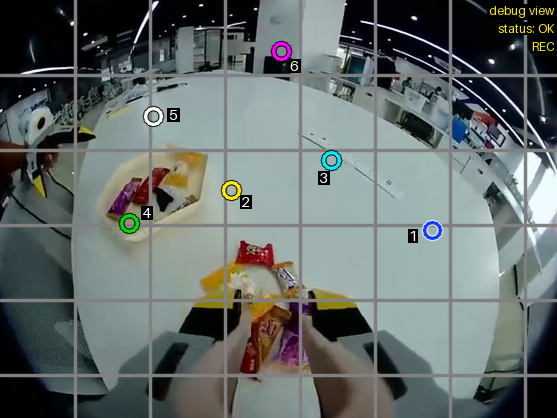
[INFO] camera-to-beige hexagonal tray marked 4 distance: 21.8 cm
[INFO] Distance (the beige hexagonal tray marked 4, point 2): 17.7 cm
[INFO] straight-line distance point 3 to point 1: 27.1 cm
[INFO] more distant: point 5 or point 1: point 5
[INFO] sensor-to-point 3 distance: 39.0 cm
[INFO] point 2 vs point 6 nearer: point 2
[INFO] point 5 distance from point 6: 267.0 cm
